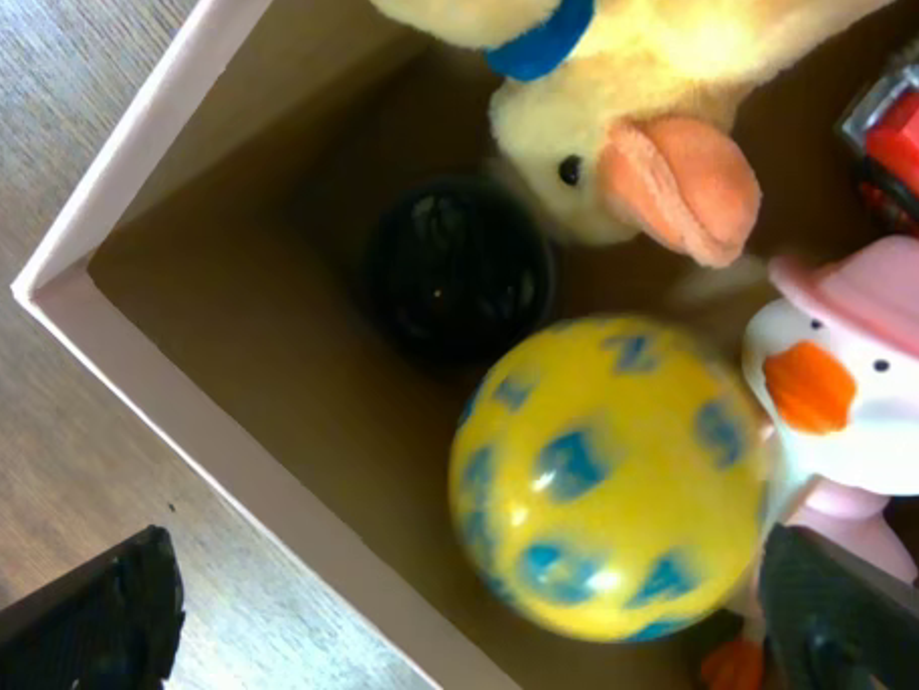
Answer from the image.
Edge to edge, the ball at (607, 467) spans 64mm.
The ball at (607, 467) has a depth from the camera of 121mm.
